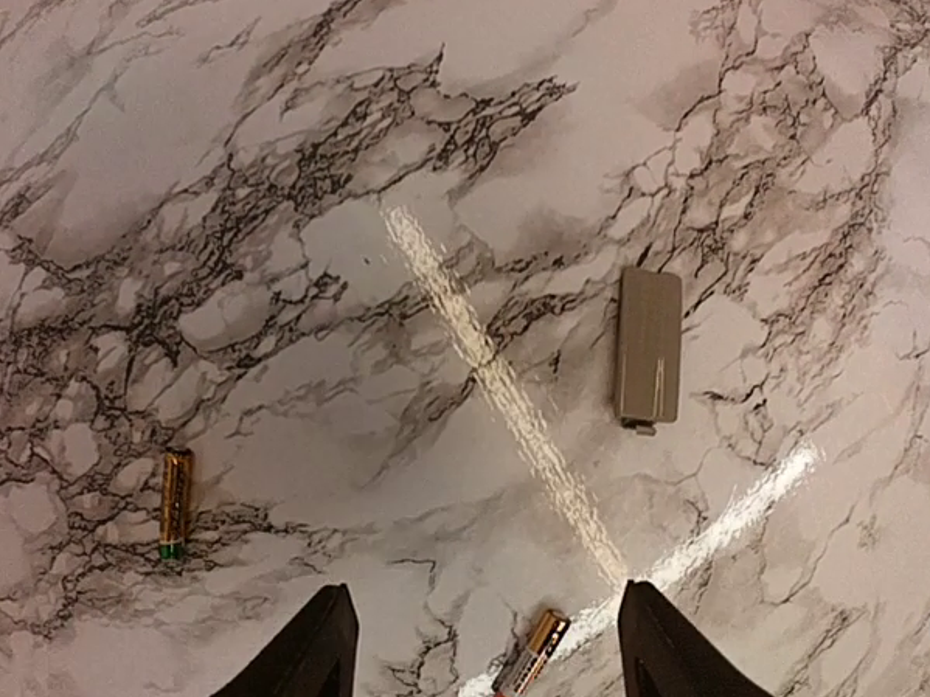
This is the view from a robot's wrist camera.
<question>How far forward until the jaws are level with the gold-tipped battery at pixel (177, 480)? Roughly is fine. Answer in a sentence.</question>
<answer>Along where the gripper points, the separation between its tips and the gold-tipped battery at pixel (177, 480) is 7 centimetres.</answer>
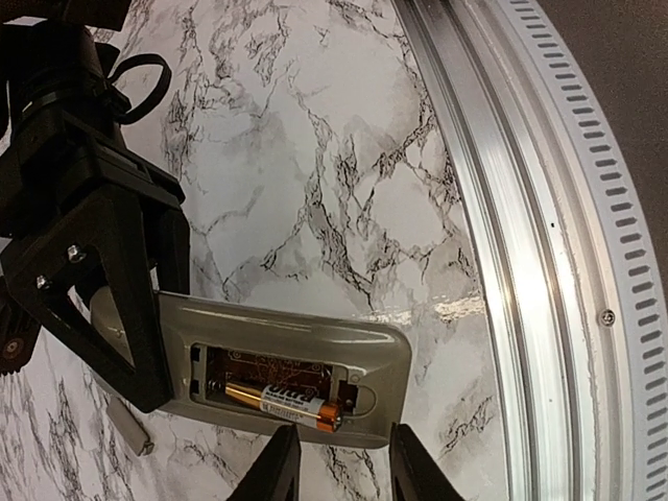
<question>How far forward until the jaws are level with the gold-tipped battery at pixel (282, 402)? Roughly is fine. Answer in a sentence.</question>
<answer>Along where the gripper points, the separation between its tips and the gold-tipped battery at pixel (282, 402) is 2 centimetres.</answer>
